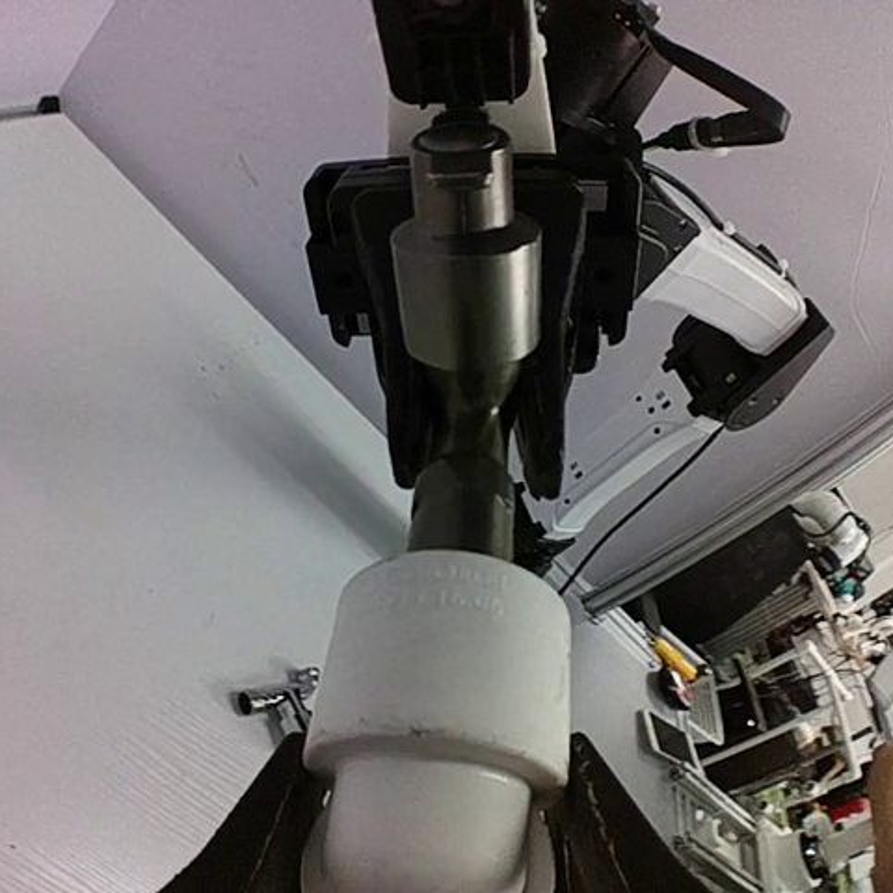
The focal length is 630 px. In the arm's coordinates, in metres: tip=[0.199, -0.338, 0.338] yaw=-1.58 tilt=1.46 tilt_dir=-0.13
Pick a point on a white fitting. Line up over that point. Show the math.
White fitting: pixel (441, 726)
Where the gripper would land: (445, 756)
Error right in the picture ~ -0.018 m
Error up in the picture ~ -0.008 m, ignoring height (the point only appears above the landing spot because of the viewpoint)
Picture right, in the arm's axes = (cos(yaw), sin(yaw)) = (cos(-1.58), sin(-1.58)) = (-0.009, -1.000)
Picture up, in the arm's axes = (-sin(yaw), cos(yaw)) = (1.000, -0.009)
Move = error right * picture right + error up * picture up = -0.018 * (-0.009, -1.000) + (-0.008) * (1.000, -0.009) = (-0.008, 0.018) m
Goal = tip + move = (0.199, -0.338) + (-0.008, 0.018) = (0.191, -0.320) m
Distance to move = sqrt((-0.008)**2 + 0.018**2) = 0.01970 m
Lined up already (within 0.02 m)? 0.01970 < 0.02, so yes
